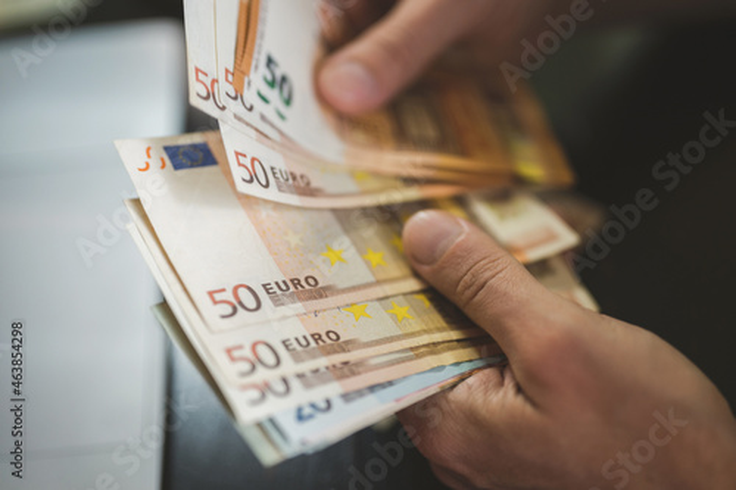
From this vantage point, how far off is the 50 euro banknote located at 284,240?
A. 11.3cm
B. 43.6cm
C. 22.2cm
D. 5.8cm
C
